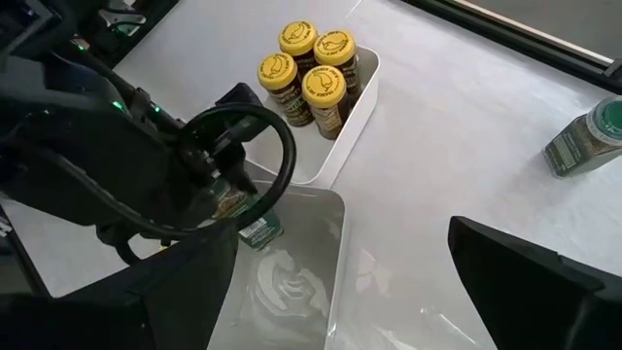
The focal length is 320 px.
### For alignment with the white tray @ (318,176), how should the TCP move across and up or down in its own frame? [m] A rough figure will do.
0.01 m left / 0.07 m down

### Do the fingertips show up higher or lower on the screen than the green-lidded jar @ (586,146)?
Lower

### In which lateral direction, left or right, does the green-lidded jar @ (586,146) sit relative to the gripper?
Right

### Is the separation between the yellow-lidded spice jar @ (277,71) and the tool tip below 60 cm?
Yes

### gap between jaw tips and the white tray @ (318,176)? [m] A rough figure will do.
Approximately 0.25 m

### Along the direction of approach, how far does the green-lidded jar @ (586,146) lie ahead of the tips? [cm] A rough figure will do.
Approximately 20 cm

